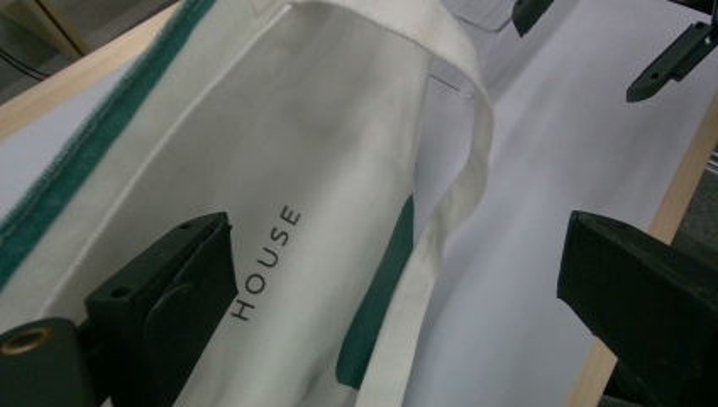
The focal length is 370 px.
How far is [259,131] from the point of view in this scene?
0.156 meters

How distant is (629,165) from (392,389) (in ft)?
0.968

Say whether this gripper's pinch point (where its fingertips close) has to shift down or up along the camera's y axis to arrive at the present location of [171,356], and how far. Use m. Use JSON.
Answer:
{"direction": "down", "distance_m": 0.021}

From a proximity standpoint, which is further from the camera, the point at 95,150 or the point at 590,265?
the point at 95,150

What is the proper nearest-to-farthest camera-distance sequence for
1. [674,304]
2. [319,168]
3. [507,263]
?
[674,304]
[319,168]
[507,263]

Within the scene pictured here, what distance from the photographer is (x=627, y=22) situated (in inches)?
16.36

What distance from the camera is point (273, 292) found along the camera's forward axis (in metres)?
0.162

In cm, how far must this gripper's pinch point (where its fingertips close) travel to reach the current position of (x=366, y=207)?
6.9

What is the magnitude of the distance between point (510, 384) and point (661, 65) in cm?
21.5

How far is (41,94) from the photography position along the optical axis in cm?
38.9

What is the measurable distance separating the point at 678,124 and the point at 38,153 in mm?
603

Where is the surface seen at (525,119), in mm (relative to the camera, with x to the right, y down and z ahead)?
(161, -81, 354)

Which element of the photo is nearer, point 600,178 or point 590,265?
point 590,265

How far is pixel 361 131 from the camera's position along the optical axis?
192 mm

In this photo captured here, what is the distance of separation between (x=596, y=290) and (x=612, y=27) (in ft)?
1.508

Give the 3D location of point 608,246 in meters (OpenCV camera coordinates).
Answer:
(0.053, 0.009, 0.077)

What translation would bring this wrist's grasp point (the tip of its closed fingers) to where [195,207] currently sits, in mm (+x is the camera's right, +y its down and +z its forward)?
(-66, -6, 13)

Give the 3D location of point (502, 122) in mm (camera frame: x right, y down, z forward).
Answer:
(137, -77, 351)

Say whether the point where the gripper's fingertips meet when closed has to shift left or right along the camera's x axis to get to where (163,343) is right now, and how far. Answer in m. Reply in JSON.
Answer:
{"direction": "left", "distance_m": 0.044}

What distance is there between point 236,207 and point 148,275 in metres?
0.084

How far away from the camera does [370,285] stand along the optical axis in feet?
0.633

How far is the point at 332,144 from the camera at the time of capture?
0.601ft

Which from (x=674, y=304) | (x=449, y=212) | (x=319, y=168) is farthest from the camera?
(x=449, y=212)

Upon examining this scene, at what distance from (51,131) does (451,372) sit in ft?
1.349

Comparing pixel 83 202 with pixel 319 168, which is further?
pixel 319 168

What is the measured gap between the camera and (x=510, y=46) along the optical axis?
1.301ft

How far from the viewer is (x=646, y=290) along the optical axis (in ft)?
0.224
